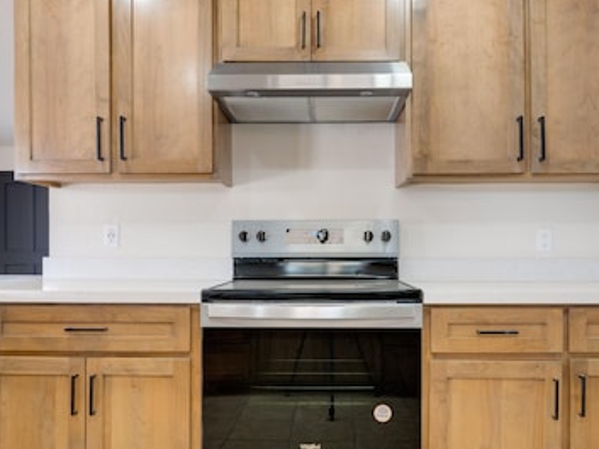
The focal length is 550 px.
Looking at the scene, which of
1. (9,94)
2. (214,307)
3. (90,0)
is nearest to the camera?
(214,307)

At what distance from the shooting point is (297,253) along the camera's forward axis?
246cm

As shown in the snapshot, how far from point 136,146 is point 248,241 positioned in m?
0.63

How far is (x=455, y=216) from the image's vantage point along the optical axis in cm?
251

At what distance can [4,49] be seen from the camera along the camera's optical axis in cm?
383

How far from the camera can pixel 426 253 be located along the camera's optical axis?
8.21ft

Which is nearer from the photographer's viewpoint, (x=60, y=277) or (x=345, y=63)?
(x=345, y=63)

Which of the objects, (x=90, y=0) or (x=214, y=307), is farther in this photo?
(x=90, y=0)

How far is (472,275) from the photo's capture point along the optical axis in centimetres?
247

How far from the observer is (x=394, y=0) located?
220cm

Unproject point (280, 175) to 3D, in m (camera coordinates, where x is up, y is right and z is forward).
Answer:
(0.22, -0.08, 2.54)

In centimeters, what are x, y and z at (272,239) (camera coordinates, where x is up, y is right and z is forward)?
(-7, -12, 248)

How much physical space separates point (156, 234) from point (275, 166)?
636 millimetres

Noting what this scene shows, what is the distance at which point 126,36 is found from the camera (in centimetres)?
224

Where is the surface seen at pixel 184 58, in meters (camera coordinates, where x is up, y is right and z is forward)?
(0.66, -0.46, 2.22)

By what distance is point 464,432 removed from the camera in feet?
6.08

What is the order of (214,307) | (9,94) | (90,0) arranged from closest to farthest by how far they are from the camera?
(214,307)
(90,0)
(9,94)

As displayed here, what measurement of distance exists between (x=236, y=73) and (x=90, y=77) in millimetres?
620

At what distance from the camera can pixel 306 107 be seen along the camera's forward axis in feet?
7.53

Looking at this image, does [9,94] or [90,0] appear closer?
[90,0]

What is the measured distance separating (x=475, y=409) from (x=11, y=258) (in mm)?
7294

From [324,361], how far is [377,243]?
2.46 feet

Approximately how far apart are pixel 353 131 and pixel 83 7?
4.04 ft
